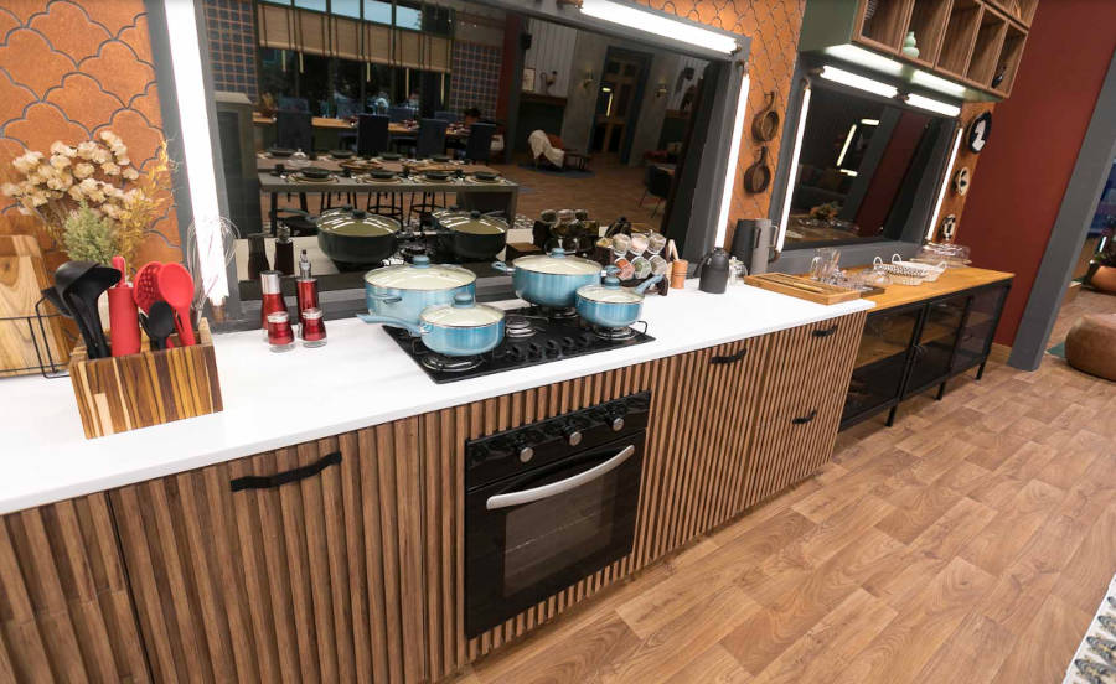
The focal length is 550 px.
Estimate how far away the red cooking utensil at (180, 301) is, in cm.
109.7
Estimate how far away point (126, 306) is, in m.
1.046
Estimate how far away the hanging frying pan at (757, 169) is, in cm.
262.7
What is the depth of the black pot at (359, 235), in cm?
172.9
